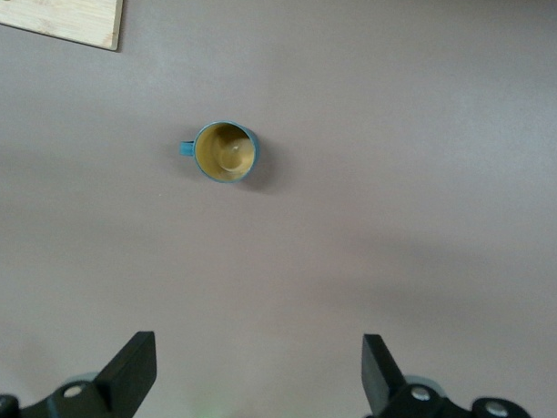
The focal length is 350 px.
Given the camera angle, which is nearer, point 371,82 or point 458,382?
point 371,82

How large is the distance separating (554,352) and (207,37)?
30.67 inches

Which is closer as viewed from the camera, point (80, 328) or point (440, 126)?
point (440, 126)

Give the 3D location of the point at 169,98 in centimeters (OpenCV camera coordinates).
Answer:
(-16.7, -17.0, 54.7)

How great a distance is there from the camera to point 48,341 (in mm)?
646

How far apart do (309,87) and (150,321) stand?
0.481m

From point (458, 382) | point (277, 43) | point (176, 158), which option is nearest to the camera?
point (277, 43)

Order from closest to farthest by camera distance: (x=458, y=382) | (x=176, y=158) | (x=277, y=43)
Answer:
(x=277, y=43) → (x=176, y=158) → (x=458, y=382)

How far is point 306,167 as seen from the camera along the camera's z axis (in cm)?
55.7

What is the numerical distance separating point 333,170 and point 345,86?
0.128 metres

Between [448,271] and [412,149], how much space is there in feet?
0.701

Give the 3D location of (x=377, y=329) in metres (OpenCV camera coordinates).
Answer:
(0.173, 0.210, 0.607)

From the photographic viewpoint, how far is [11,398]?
0.350ft

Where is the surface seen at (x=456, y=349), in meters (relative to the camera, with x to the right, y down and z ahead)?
(0.314, 0.247, 0.607)

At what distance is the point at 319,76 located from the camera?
1.731 ft

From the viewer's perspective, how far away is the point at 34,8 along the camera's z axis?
0.519m

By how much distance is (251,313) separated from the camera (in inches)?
24.16

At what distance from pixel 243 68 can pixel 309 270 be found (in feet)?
1.107

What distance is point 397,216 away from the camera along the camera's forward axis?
1.851ft

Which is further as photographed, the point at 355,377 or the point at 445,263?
the point at 355,377

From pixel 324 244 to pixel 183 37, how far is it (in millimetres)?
385

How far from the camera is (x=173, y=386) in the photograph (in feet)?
2.142

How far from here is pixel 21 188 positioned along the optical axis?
1.933 ft
